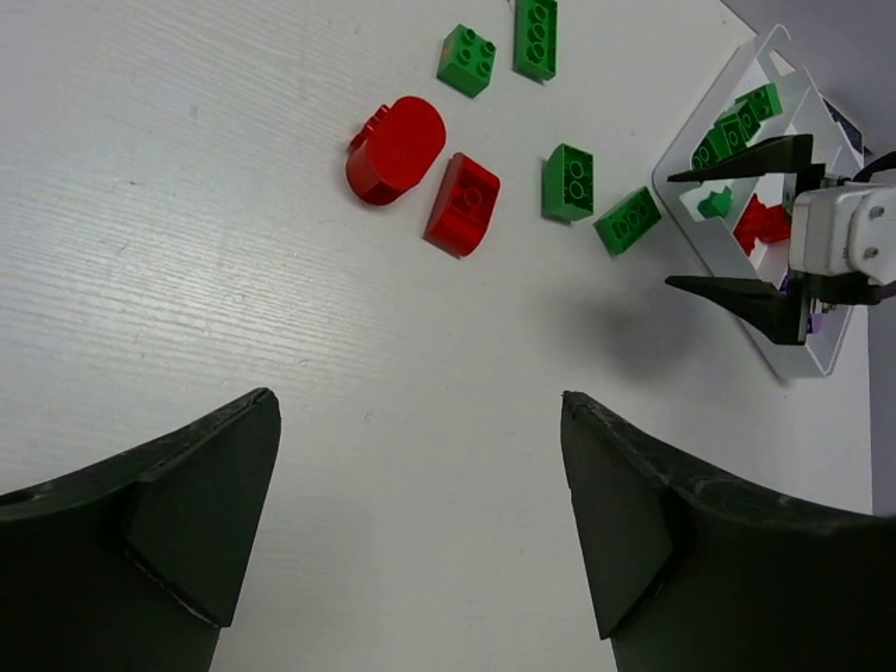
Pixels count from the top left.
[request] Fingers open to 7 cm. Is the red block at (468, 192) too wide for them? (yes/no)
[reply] no
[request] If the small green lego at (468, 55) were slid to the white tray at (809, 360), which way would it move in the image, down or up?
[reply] down
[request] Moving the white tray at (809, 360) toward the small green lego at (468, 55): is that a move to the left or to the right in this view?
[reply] left
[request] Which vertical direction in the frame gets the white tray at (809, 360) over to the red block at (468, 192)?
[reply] up
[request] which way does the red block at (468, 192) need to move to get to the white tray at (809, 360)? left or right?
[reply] right
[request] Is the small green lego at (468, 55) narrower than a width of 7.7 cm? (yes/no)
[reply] yes
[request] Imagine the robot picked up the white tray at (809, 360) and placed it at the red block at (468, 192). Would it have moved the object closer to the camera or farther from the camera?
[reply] closer
